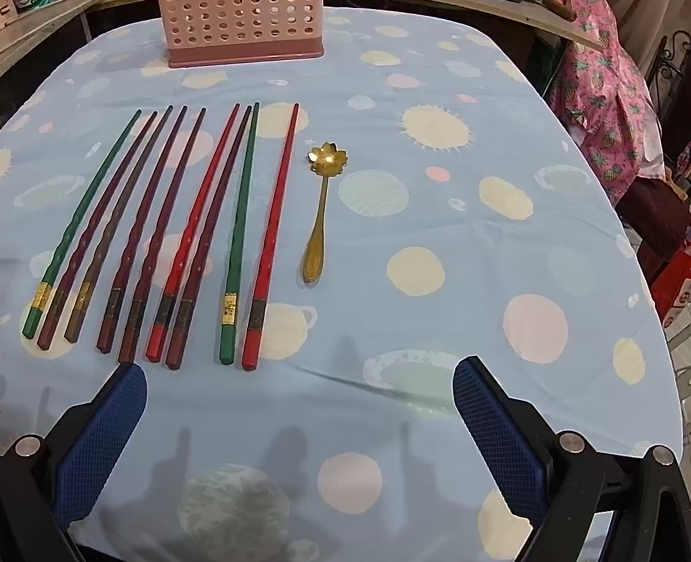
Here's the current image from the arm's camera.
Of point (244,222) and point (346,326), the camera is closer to point (346,326).
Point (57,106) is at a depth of 31 centimeters.
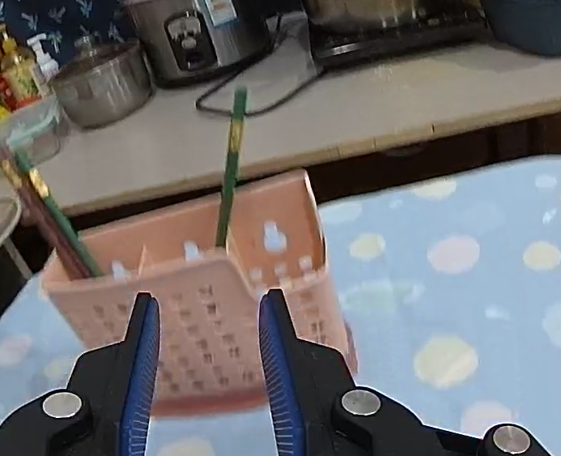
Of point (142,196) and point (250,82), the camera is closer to point (142,196).
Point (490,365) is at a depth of 33 centimeters.
